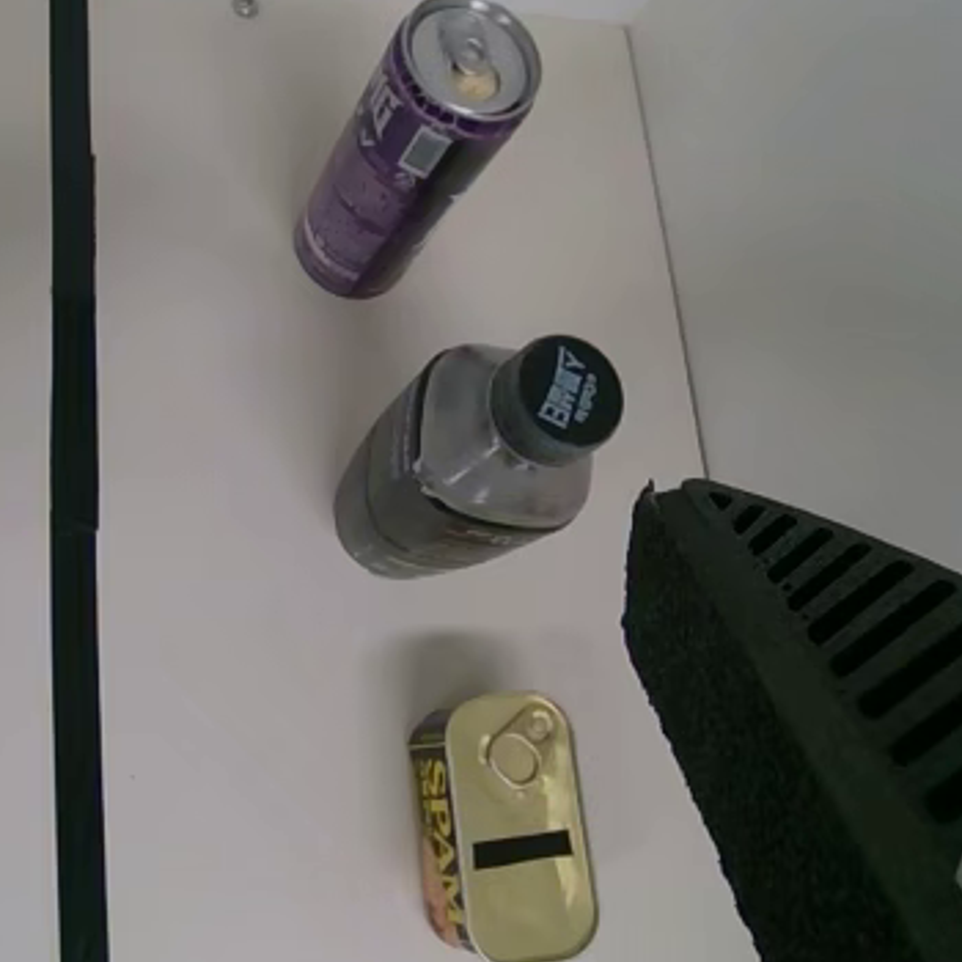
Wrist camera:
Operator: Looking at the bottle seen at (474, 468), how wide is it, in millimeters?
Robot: About 74 millimeters.
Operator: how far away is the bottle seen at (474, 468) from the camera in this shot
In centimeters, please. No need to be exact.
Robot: About 36 centimeters.
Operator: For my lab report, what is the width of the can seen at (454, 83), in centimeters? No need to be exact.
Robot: About 5 centimeters.
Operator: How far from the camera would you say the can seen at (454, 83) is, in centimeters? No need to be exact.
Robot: About 39 centimeters.
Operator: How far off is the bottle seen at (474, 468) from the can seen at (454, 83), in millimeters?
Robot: About 139 millimeters.
